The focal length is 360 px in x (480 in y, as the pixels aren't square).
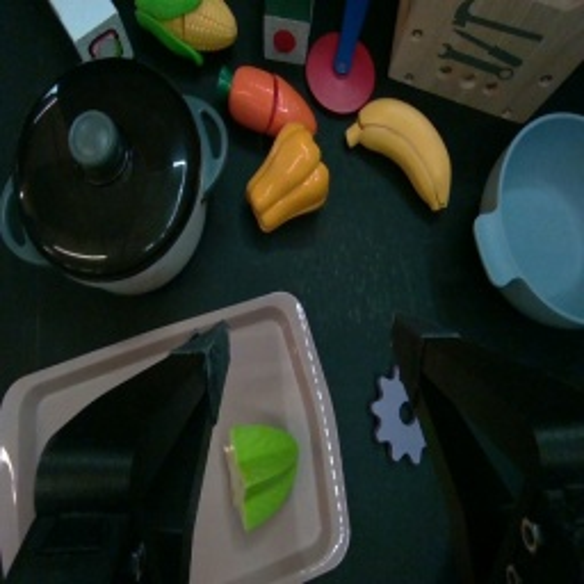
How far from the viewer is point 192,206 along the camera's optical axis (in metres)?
0.225

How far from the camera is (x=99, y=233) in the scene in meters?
0.209

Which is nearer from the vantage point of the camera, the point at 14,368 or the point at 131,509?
the point at 131,509

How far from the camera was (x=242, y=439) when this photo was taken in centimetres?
22.8

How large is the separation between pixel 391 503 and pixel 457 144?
9.62 inches

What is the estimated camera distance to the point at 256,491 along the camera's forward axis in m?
0.224

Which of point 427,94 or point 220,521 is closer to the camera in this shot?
point 220,521

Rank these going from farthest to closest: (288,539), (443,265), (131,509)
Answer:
(443,265) → (288,539) → (131,509)

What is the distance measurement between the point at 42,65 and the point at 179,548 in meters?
0.347

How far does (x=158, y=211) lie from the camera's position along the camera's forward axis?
21.6 cm

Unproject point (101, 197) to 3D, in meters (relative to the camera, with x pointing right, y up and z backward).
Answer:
(-0.114, 0.041, -0.211)

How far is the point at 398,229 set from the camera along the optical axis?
31.2cm

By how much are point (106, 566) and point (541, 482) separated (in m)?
0.084

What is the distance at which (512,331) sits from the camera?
0.998 ft

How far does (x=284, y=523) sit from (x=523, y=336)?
23.0 centimetres

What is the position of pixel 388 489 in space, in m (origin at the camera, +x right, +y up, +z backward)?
(0.072, -0.113, -0.269)

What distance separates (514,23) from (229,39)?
0.224 m

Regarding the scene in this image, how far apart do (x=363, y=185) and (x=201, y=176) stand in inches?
5.87

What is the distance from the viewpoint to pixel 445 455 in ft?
0.362

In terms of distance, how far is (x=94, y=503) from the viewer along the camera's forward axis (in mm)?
69

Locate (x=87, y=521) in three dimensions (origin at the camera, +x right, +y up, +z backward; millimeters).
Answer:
(-40, -34, -69)

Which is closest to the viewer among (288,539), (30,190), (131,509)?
(131,509)
